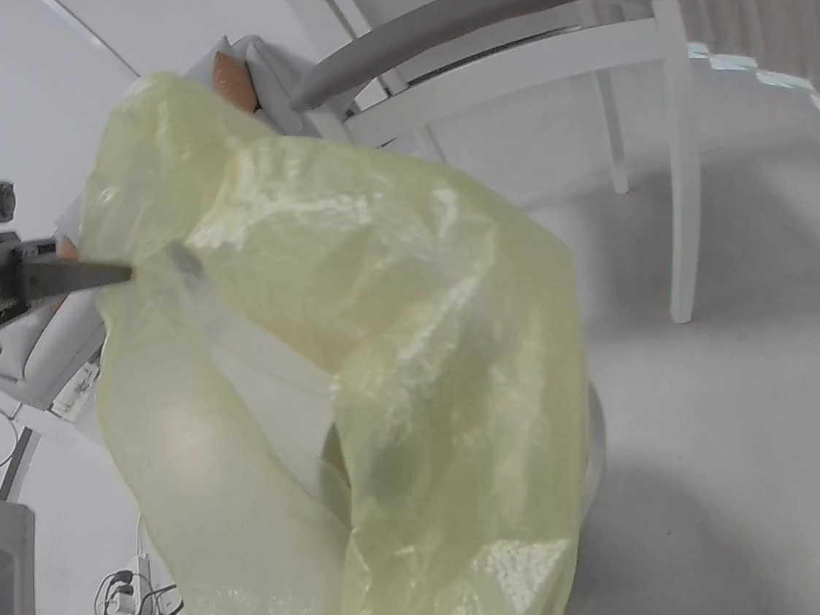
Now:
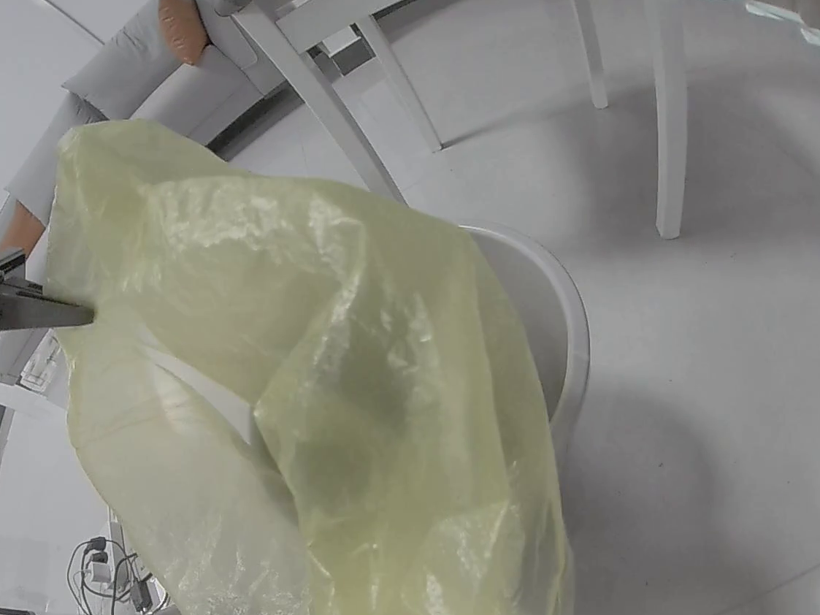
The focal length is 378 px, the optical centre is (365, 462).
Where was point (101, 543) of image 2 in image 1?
[128, 576]
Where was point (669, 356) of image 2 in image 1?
[679, 432]
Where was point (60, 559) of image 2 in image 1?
[84, 590]
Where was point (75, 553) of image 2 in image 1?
[102, 585]
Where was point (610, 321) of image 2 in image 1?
[625, 400]
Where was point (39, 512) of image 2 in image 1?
[61, 538]
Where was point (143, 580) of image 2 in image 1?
out of view
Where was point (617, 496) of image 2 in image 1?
[628, 561]
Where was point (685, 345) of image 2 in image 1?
[693, 423]
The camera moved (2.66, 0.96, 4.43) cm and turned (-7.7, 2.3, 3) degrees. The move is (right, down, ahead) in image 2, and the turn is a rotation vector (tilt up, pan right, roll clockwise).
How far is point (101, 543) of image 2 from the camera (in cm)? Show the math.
In image 1: (128, 576)
Lens distortion: too large to triangulate
Estimated depth ≈ 77.0 cm
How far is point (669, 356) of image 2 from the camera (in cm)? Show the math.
In image 1: (679, 432)
Lens distortion: too large to triangulate
Estimated depth ≈ 33.4 cm
